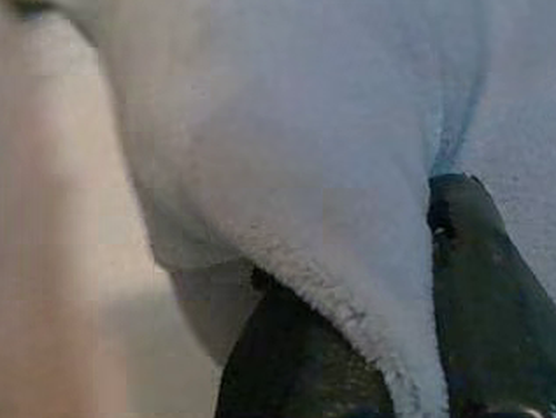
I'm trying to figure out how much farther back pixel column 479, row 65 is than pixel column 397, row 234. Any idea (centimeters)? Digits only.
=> 3.9
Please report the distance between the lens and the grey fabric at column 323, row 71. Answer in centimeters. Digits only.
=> 8.0
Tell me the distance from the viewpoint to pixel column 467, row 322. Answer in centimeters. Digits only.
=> 6.4
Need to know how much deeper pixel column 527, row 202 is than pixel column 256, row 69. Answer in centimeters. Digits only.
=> 2.2
